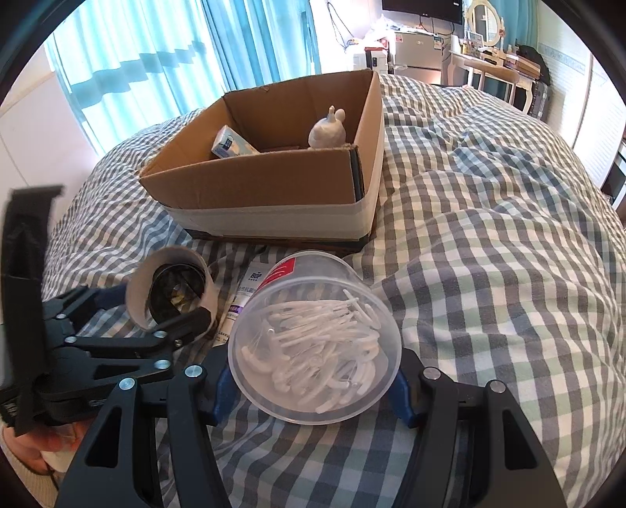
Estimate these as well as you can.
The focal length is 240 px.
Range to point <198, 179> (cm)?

roughly 16.8 cm

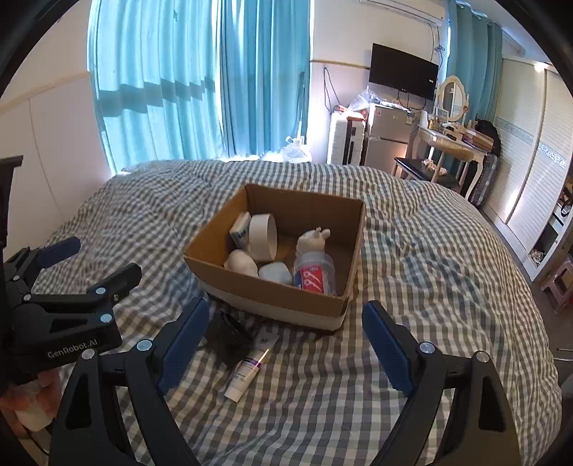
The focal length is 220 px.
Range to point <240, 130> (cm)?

roughly 218.3 cm

